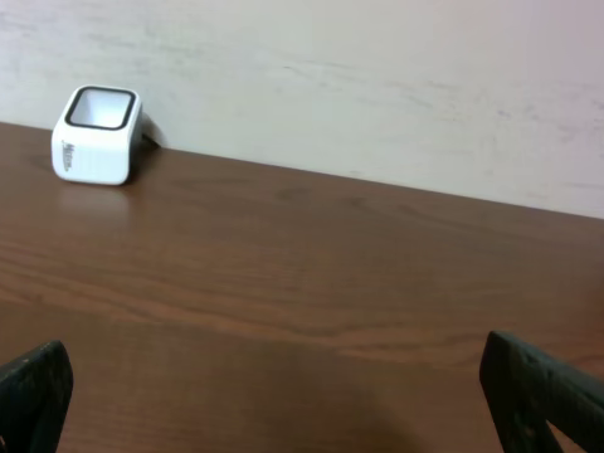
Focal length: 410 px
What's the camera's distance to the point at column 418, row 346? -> about 0.347 m
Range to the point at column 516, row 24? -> about 0.524 m
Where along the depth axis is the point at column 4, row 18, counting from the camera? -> about 0.507 m
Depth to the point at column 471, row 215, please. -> about 0.588 m
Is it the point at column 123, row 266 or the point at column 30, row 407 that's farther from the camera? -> the point at column 123, row 266
